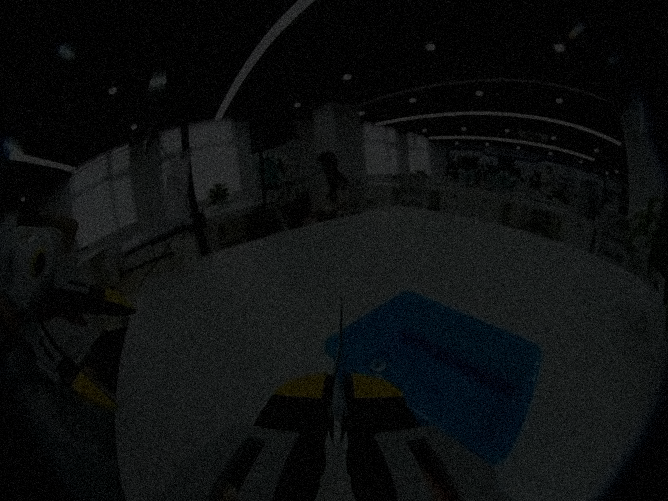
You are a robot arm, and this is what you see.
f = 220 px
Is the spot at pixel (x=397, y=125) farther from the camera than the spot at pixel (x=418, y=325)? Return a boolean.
true
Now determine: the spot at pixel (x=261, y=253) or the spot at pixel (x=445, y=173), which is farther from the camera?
the spot at pixel (x=445, y=173)
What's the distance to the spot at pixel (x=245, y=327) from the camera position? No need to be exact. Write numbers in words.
twenty-eight centimetres
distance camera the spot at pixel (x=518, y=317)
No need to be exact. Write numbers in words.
twenty-three centimetres
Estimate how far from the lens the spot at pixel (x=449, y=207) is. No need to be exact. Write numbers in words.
two hundred thirty-four centimetres
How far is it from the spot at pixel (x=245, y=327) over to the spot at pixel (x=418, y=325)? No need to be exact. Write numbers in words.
twenty-three centimetres
